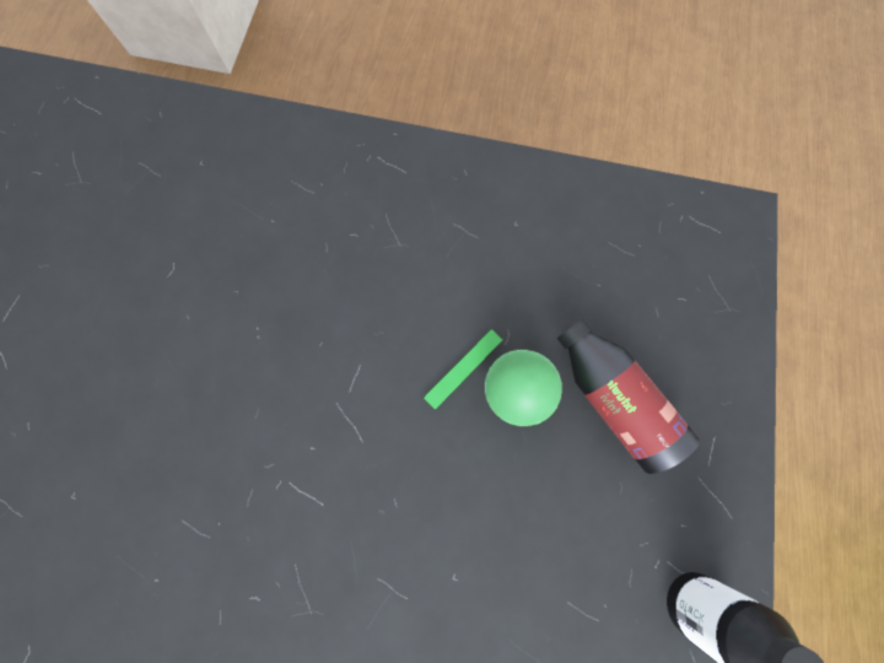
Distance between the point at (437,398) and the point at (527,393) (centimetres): 9.4 centimeters
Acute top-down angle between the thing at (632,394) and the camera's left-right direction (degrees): 54 deg
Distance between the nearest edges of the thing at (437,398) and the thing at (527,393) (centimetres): 1.8 centimeters
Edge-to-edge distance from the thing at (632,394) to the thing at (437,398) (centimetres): 5.1 centimeters
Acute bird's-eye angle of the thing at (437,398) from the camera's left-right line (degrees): 45 deg
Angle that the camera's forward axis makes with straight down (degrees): 14 deg
